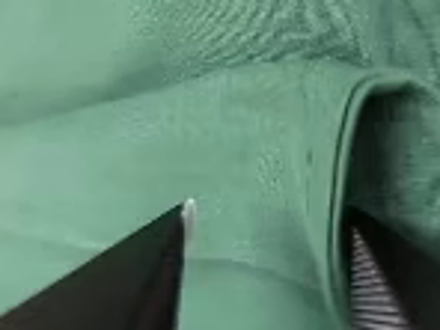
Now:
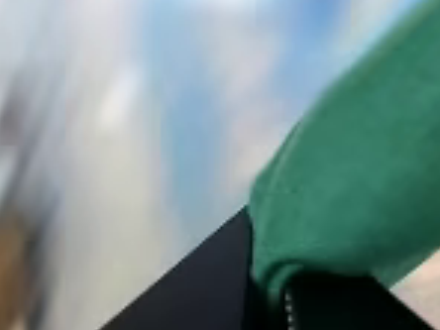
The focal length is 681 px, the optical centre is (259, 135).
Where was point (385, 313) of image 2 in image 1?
on the gripper
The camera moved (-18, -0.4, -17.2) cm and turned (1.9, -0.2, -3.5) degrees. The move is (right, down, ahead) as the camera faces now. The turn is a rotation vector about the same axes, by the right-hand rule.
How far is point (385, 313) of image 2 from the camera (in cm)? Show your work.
In image 1: it moves with the camera, so can't triangulate
Estimated depth ≈ 13.9 cm
